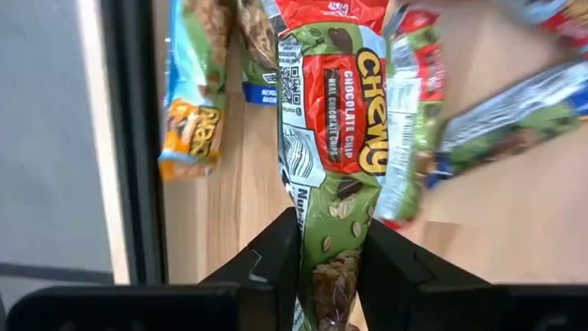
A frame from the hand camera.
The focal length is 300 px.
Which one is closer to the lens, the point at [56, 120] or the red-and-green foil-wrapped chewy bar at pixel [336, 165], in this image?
the red-and-green foil-wrapped chewy bar at pixel [336, 165]

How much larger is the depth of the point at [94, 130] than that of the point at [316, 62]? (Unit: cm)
11.4 cm

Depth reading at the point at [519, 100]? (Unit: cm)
17.2 cm

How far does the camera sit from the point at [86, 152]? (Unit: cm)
108.9 cm

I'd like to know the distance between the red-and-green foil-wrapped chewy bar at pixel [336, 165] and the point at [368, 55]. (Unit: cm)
2.9 cm

